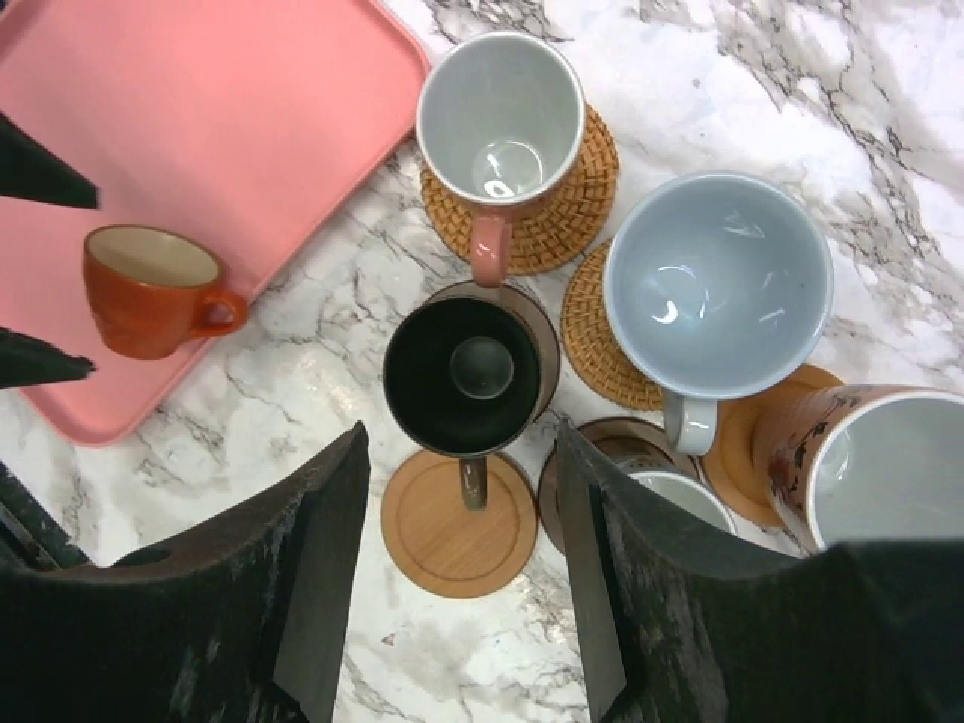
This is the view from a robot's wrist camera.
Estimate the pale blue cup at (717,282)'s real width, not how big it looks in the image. About 8.5 centimetres across.
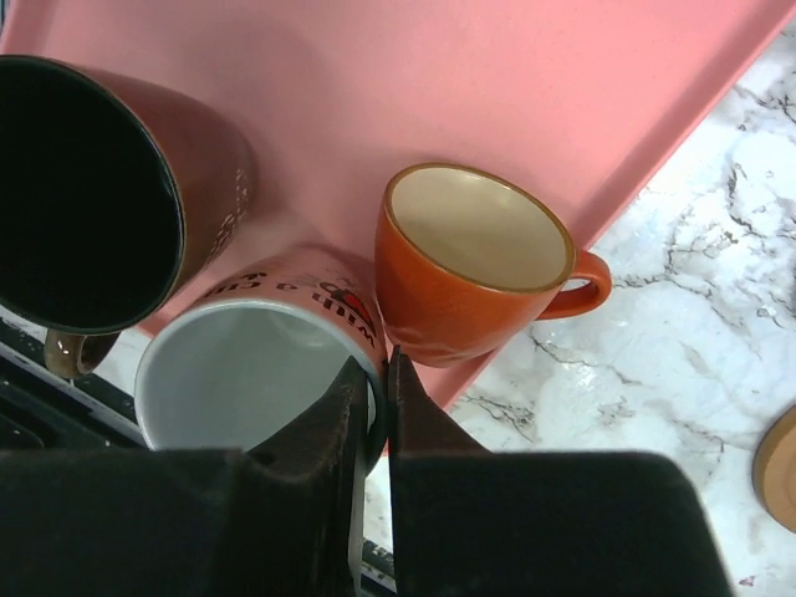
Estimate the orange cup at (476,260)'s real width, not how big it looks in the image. About 6.7 centimetres across.
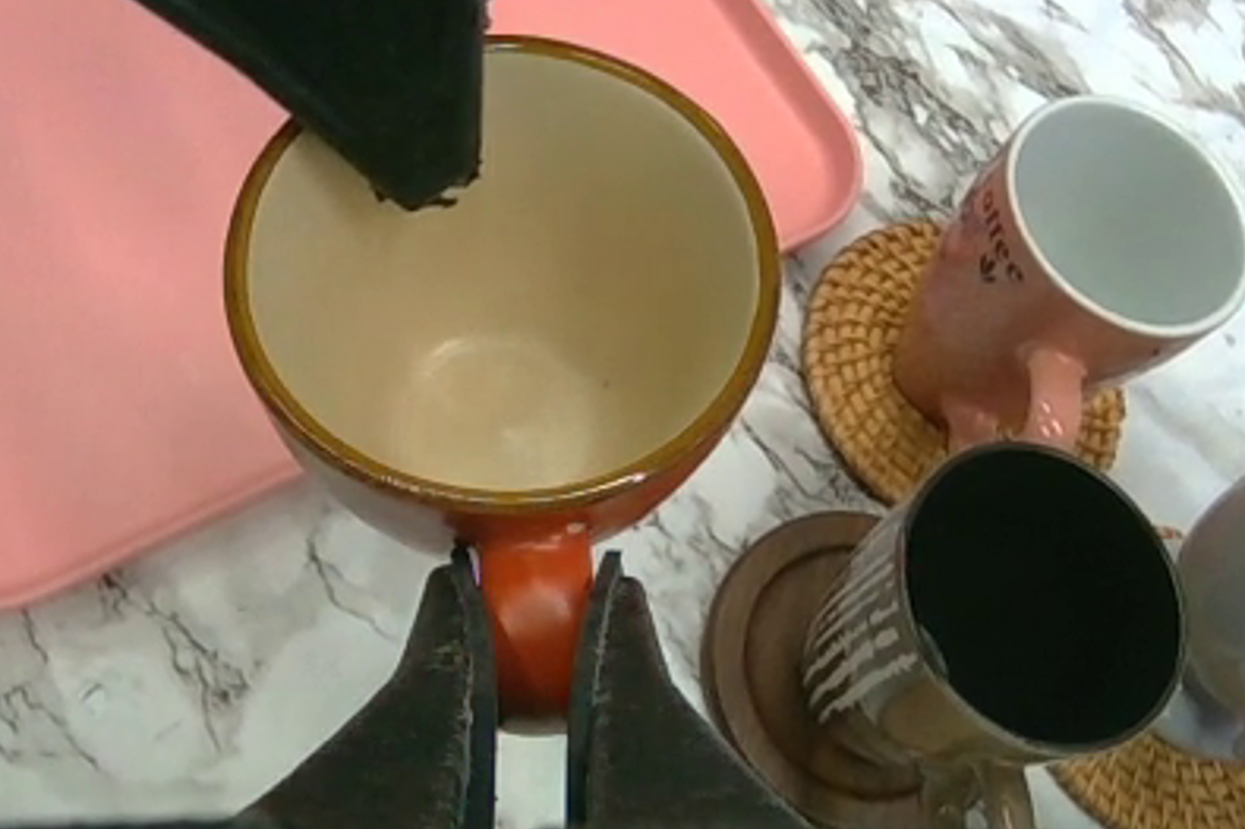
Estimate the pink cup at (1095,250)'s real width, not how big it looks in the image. About 6.1 centimetres across.
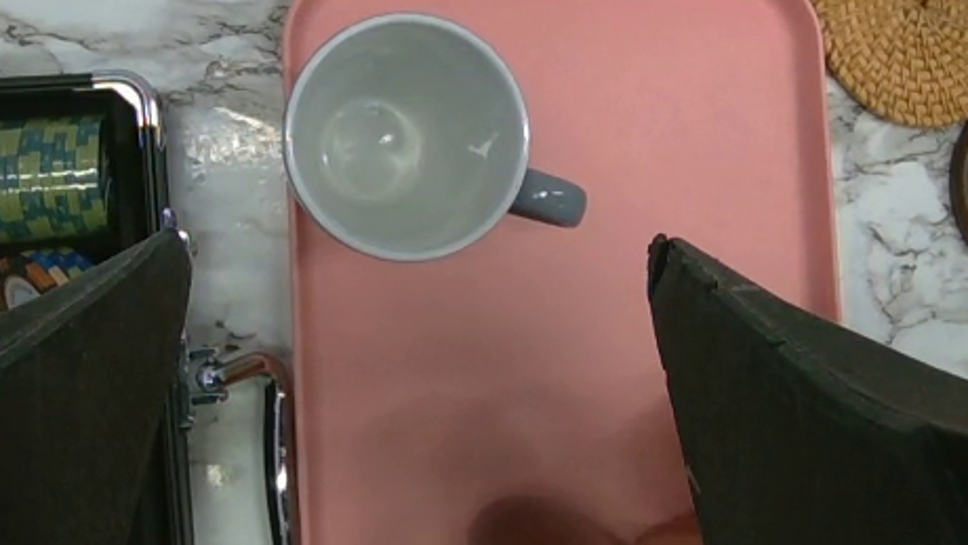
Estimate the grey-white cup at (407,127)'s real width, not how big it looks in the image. About 6.8 centimetres across.
